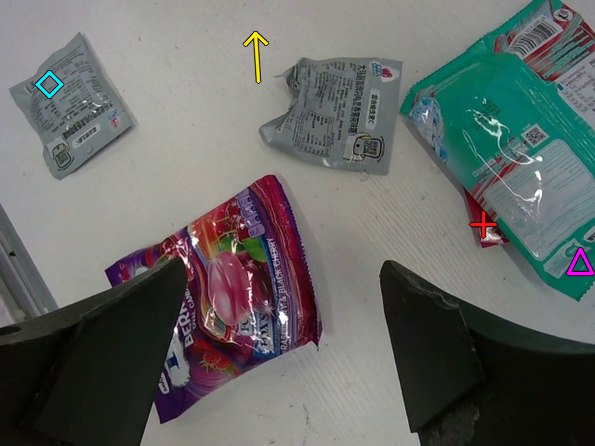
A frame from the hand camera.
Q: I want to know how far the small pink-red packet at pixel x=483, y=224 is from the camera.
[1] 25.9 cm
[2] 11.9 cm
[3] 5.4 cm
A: [1]
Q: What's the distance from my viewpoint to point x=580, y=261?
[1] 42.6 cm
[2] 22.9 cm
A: [2]
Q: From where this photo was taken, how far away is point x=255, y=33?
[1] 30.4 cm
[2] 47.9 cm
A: [1]
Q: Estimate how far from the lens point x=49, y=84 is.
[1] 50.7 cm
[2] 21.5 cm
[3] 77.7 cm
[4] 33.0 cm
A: [4]
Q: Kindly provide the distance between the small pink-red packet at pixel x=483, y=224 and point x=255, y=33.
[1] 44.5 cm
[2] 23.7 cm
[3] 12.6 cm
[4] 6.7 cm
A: [2]
